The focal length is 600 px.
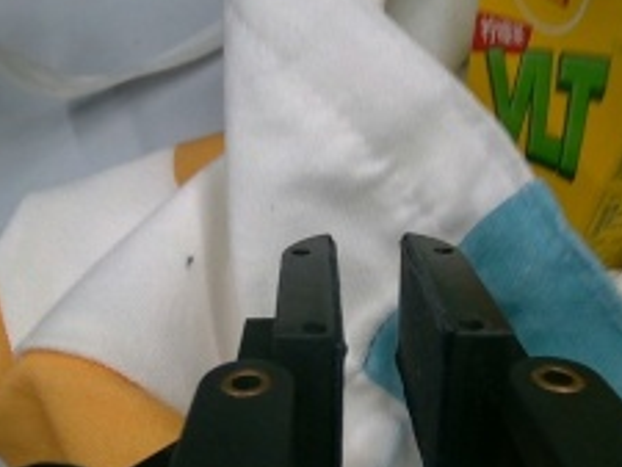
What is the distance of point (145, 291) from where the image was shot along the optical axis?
0.140 metres

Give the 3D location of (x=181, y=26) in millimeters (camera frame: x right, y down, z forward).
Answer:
(-61, -98, 286)

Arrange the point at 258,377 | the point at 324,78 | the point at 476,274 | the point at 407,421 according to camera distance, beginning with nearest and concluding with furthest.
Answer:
the point at 258,377, the point at 476,274, the point at 407,421, the point at 324,78

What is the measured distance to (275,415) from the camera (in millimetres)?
62

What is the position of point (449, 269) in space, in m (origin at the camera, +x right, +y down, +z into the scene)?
(0.020, 0.005, 0.087)

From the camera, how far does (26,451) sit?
0.423ft

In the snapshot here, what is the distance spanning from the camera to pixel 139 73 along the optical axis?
25.4 cm

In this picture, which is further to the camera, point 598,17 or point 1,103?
point 1,103

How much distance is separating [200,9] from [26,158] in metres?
0.110

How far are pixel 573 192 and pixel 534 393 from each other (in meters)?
0.090

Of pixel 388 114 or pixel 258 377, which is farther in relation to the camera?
pixel 388 114

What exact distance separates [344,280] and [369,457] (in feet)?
0.120

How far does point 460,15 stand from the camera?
184 mm

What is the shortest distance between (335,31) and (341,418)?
8.9cm

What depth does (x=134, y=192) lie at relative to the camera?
0.607 ft

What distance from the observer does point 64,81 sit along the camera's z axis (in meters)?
0.242

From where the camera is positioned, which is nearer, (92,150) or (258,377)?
(258,377)

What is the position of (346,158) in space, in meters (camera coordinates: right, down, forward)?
(0.008, -0.016, 0.129)

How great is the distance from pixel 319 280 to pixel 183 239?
2.85 inches

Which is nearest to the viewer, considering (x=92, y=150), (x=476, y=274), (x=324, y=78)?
(x=476, y=274)

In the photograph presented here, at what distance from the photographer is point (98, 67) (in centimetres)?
27.4

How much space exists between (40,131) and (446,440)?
232 mm

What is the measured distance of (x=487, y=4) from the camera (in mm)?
154
